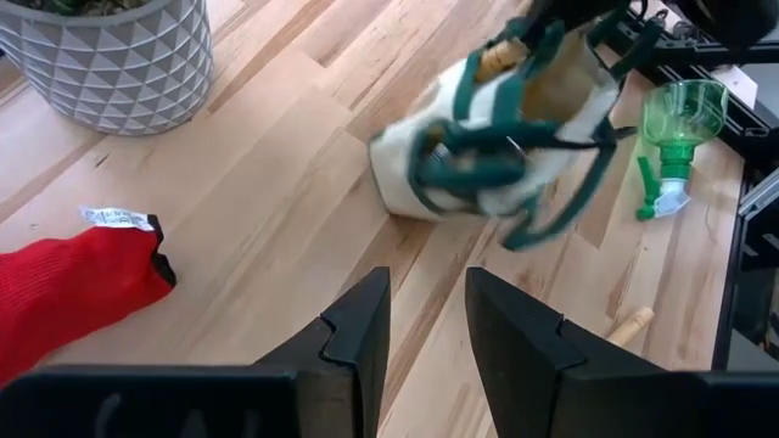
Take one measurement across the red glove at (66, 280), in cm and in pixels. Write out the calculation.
Actual size ≈ 6.3 cm
Opposite edges: (44, 240), (94, 330)
Size in pixels = √((94 − 44)² + (330 − 240)²) = 103 px
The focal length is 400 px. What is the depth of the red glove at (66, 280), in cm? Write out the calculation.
Depth = focal length × actual size / size in pixels = 400 × 6.3 / 103 = 24.5 cm
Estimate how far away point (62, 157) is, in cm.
29.5
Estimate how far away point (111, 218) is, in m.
0.240
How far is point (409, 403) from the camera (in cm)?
32.6
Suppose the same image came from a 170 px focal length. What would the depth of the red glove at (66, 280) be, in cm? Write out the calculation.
Depth = focal length × actual size / size in pixels = 170 × 6.3 / 103 = 10.4 cm
